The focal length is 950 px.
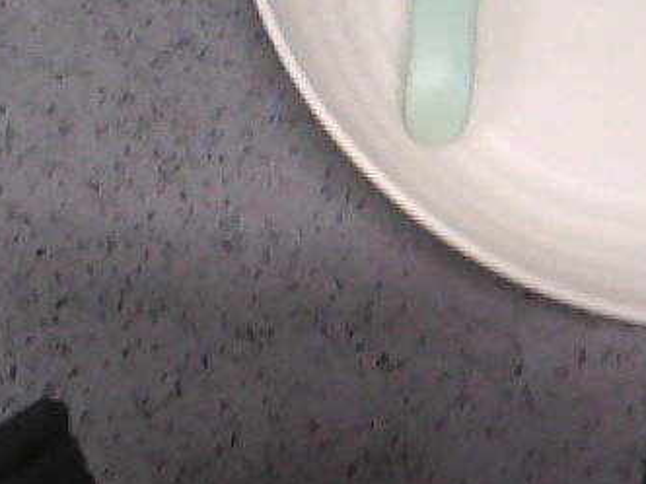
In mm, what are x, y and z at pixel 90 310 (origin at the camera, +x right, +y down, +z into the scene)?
(-55, 16, 231)

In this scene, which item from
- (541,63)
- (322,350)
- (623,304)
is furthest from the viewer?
(541,63)

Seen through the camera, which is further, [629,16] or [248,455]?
[629,16]

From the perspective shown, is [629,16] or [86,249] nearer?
[86,249]

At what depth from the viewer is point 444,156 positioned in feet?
0.797

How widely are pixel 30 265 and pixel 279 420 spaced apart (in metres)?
0.070

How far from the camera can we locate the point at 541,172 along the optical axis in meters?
0.245

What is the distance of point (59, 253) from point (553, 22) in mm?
142

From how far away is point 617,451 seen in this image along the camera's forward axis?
0.739 feet

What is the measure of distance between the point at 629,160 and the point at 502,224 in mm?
45

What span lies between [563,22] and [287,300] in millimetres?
108

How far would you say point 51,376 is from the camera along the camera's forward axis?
226mm

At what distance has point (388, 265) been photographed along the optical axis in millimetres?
238

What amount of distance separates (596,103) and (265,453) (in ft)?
0.411

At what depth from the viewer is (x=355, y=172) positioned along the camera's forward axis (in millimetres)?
246

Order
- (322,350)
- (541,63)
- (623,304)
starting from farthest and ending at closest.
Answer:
(541,63)
(322,350)
(623,304)

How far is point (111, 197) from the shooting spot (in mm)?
239

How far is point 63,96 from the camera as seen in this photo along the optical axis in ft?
0.810

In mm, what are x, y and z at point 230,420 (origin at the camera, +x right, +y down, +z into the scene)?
(-21, 42, 224)

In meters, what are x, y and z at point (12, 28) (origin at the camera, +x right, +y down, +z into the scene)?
(-0.079, -0.054, 0.252)

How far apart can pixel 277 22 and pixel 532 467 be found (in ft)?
0.394

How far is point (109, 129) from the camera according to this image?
245 millimetres
